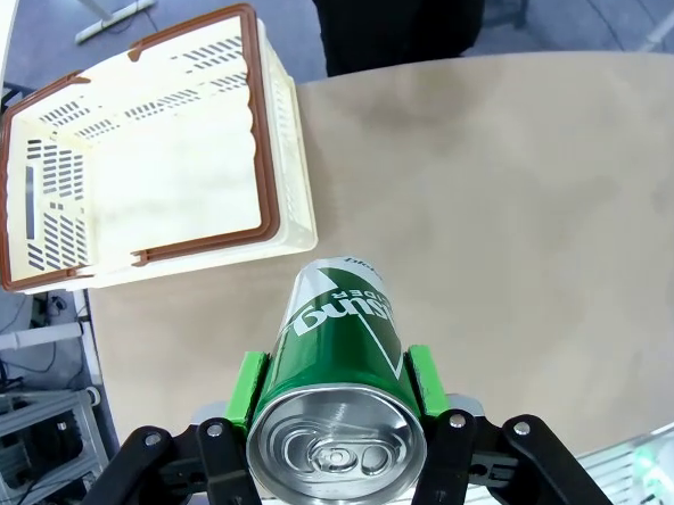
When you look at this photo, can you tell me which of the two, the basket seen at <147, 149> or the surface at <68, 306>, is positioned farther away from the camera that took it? the surface at <68, 306>
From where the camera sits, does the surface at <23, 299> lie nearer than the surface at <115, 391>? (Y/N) N
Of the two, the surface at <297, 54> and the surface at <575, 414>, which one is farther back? the surface at <297, 54>
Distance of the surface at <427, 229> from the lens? 20.9 in
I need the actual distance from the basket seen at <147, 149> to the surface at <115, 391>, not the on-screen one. 15.8 in
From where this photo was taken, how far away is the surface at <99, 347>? 23.6 in
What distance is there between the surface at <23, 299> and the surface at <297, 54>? 69.5 in
